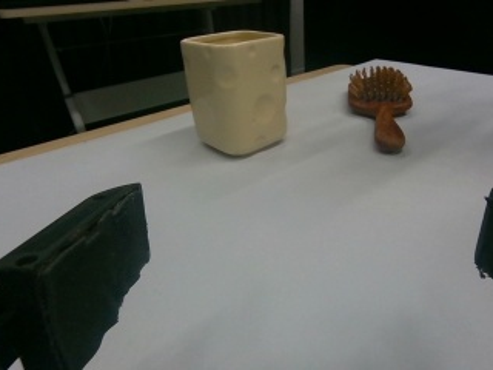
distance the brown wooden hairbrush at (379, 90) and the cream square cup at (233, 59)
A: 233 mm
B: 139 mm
A

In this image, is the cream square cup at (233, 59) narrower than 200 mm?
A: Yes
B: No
A

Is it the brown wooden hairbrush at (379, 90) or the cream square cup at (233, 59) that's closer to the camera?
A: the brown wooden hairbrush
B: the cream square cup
B

